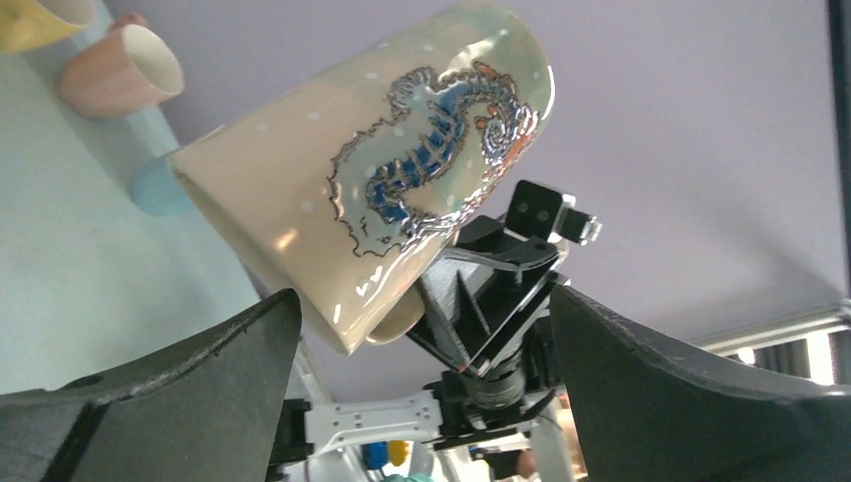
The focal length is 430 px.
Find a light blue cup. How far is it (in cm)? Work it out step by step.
Position in the image: (161, 198)
Endpoints: (147, 164), (168, 215)
Size in pixels = sqrt((168 - 147)^2 + (215 - 164)^2) = 55 px
Real size ≈ 6.8 cm
Distance from the camera = focal length * real size / size in pixels = 430 * 6.8 / 55 = 53.2 cm
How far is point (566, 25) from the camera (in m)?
0.612
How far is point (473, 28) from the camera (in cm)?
16.8
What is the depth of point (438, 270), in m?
0.214
